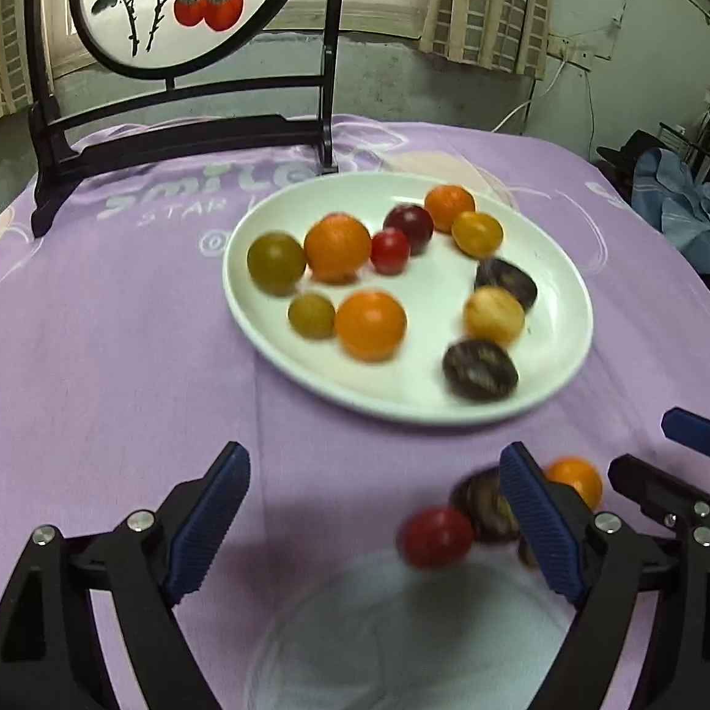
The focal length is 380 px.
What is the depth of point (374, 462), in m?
0.18
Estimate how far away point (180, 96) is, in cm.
29.1
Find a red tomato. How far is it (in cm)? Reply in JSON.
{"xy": [435, 537], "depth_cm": 13.7}
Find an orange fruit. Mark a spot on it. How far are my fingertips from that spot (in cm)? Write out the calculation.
Where the fingertips would meet: at (371, 442), depth ≈ 13.1 cm
Orange fruit: at (371, 319), depth ≈ 19.5 cm
Ahead = object depth - fingertip depth = 19.5 - 13.1 = 6.4 cm
Right of the fingertips ≈ 0.0 cm
Down from the fingertips ≈ -4.8 cm
Straight-line distance = √(ahead² + right² + down²) = √(6.4² + 0.0² + (-4.8)²) = 8.0 cm
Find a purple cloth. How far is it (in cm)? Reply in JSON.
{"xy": [82, 369], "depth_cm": 18.8}
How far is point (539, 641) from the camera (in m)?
0.12
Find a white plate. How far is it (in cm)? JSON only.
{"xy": [405, 388], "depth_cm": 20.4}
